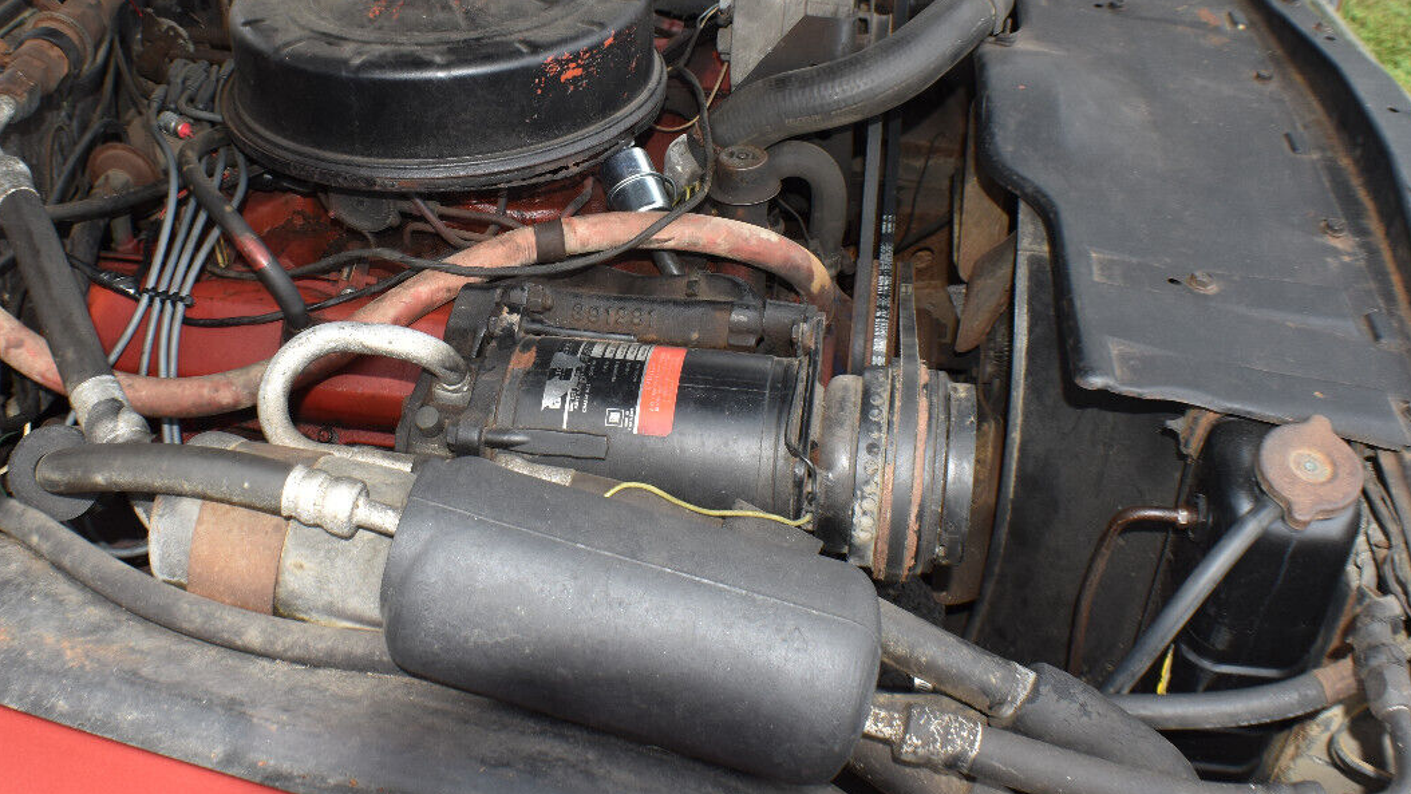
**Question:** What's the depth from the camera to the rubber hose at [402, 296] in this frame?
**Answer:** The depth at the rubber hose at [402, 296] is 42.6 inches.

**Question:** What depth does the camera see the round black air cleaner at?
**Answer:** Measured from the camera, the round black air cleaner is 41.8 inches away.

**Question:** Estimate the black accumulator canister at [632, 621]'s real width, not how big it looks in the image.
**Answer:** The black accumulator canister at [632, 621] is approximately 4.7 inches in width.

